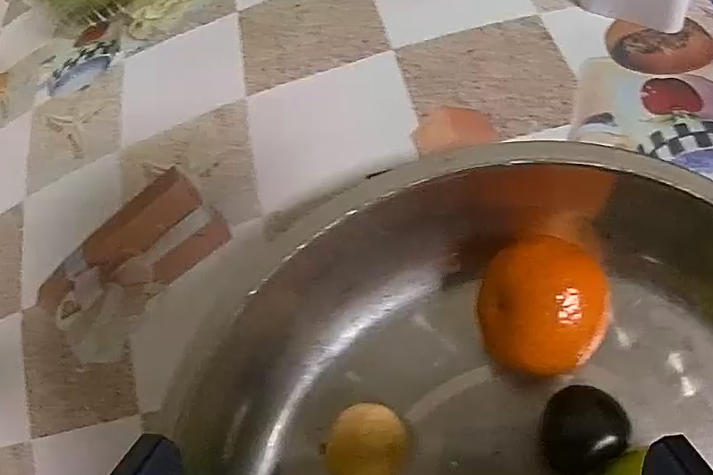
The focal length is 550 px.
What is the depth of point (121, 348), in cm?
19.9
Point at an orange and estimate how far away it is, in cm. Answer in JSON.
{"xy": [543, 303], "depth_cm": 14.4}
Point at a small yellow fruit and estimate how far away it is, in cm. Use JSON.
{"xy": [364, 449], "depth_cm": 15.4}
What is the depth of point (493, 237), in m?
0.178
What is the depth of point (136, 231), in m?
0.213
